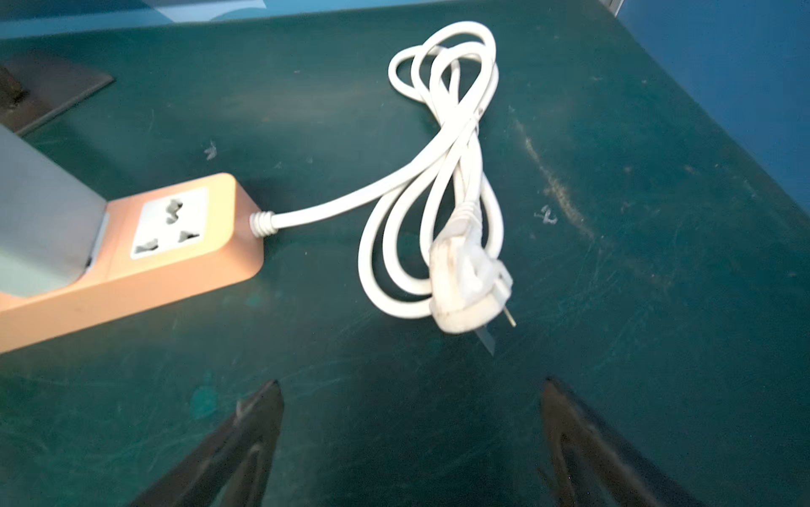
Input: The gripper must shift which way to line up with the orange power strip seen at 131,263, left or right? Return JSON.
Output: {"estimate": "left"}
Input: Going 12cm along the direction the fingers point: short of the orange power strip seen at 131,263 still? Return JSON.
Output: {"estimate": false}
